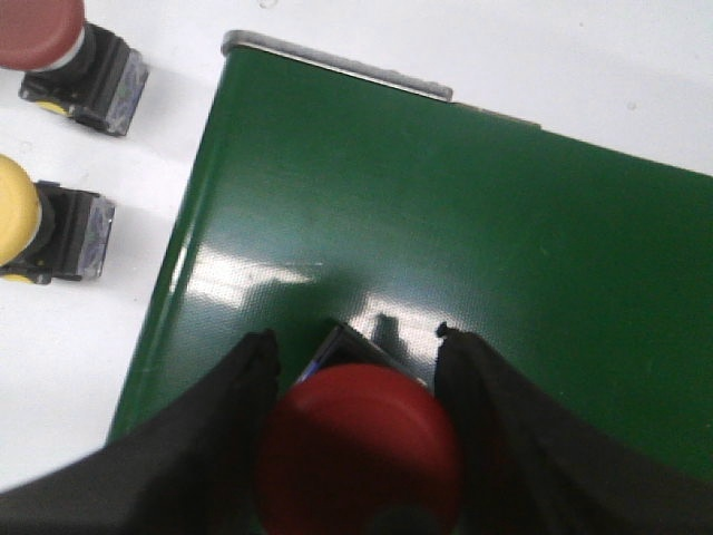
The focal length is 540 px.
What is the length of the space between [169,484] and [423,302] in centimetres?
12.1

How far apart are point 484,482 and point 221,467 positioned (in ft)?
0.14

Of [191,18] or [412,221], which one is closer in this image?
[412,221]

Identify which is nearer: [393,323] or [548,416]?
[548,416]

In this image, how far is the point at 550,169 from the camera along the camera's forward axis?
186 millimetres

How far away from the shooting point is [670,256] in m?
0.19

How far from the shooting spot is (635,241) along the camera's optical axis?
0.19m

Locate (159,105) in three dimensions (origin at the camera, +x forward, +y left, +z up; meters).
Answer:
(0.249, 0.090, 0.062)

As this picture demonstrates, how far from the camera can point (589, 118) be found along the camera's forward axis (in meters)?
0.26

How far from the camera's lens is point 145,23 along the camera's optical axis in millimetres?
253

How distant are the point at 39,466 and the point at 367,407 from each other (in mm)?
196

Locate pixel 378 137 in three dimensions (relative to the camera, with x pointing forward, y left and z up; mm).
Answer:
(184, -7, 35)

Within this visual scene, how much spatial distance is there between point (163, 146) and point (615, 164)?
186 millimetres

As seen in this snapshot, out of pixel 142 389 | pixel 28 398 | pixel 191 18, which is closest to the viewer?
pixel 142 389

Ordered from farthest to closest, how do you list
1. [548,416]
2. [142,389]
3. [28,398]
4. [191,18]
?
1. [191,18]
2. [28,398]
3. [142,389]
4. [548,416]

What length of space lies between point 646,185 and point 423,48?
0.12 metres

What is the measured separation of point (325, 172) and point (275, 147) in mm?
18

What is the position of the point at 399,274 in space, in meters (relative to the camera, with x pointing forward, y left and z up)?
(0.180, -0.014, -0.010)

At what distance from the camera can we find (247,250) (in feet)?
0.58

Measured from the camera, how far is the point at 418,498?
9.7 centimetres

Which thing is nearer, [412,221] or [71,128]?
[412,221]

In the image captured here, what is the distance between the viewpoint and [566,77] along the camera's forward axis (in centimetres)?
26.5

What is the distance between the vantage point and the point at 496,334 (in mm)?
180
